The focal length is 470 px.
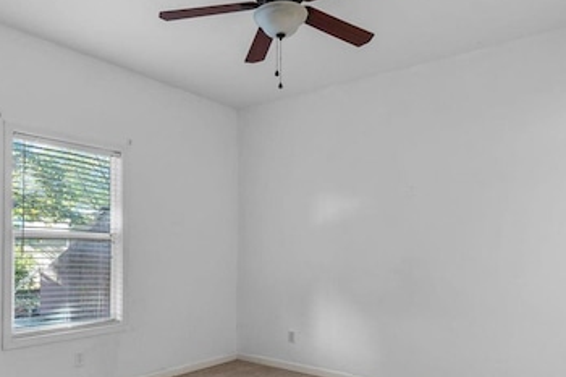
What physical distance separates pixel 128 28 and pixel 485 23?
249 centimetres

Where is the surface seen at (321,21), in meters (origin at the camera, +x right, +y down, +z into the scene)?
(0.20, -0.87, 2.62)

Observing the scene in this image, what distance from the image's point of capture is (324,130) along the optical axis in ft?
15.3

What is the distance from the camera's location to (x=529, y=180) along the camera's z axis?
3.46 metres

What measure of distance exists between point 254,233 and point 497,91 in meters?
2.68

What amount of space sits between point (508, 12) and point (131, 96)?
303 cm

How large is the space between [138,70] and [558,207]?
355cm

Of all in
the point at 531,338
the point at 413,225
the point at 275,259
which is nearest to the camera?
the point at 531,338

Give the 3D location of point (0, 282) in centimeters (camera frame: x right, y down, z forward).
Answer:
(-200, 67, 321)

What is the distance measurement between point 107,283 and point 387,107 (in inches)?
114

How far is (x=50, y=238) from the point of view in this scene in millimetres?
3584

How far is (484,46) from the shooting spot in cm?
374

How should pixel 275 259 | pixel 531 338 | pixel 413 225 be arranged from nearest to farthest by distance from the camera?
1. pixel 531 338
2. pixel 413 225
3. pixel 275 259

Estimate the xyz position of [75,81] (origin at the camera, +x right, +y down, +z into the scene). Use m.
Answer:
(-1.67, -0.84, 3.84)

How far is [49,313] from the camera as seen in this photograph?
138 inches

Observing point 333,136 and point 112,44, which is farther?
point 333,136

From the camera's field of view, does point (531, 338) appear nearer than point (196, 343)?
Yes

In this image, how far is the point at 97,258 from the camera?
3.90 m

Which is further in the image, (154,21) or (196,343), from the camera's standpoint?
(196,343)

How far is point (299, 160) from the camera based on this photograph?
4796 millimetres

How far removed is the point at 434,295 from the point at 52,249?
308cm

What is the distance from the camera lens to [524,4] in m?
3.13

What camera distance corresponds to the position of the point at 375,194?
4.23m
